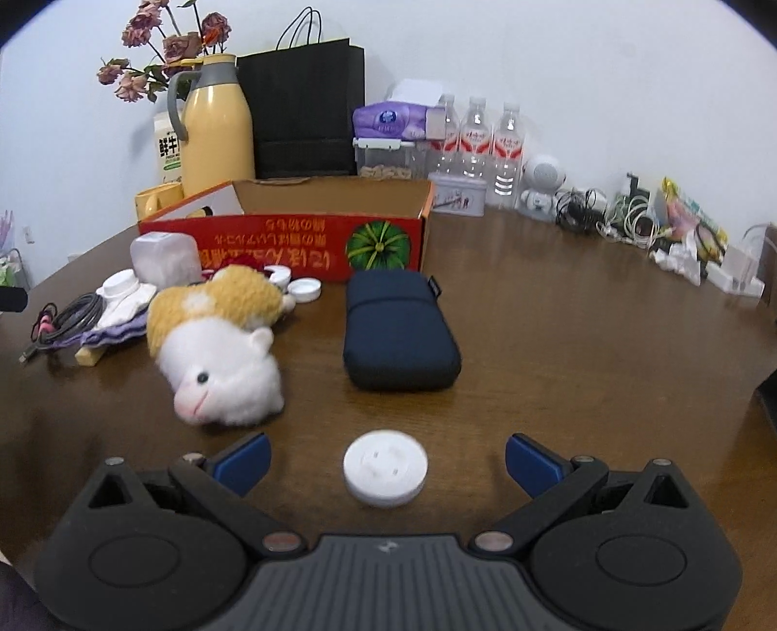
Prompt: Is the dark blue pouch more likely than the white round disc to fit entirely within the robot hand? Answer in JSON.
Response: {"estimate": "no"}

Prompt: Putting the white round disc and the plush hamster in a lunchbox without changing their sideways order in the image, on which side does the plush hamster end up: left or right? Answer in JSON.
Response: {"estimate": "left"}

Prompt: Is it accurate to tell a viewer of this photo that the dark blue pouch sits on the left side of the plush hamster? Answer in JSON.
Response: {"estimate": "no"}

